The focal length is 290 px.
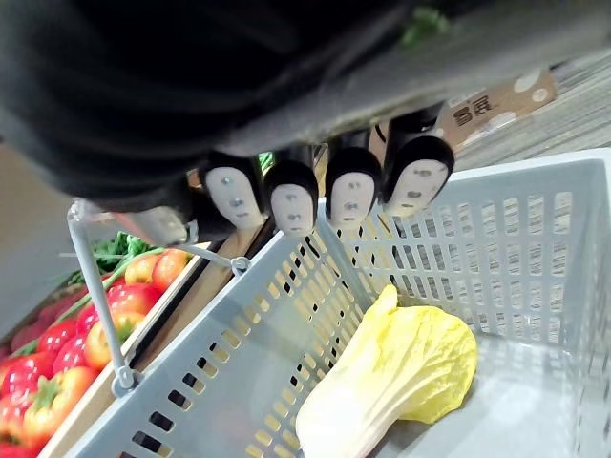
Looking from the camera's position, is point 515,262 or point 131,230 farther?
point 515,262

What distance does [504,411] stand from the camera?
23.4cm

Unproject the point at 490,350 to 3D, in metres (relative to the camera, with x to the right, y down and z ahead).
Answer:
(0.182, 0.105, 0.272)

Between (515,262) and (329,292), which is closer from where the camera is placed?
(515,262)

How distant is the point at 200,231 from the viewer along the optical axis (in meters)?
0.095

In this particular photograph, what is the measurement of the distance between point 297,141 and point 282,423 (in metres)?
0.282

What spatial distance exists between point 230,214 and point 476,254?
0.217 meters

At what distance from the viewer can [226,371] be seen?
237mm

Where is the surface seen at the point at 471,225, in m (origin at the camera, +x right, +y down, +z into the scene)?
(0.134, -0.011, 0.223)

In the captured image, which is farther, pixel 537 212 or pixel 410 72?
pixel 537 212

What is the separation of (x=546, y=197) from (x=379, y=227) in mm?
126

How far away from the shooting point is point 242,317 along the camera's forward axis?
25.0cm

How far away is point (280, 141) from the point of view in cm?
6.2

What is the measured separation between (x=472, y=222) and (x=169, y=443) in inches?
10.82

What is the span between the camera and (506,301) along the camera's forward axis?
0.242 meters

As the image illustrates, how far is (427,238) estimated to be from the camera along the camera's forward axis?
0.837ft

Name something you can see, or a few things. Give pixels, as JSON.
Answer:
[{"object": "yellow cabbage", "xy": [401, 373]}]

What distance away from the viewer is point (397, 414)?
24.4 cm
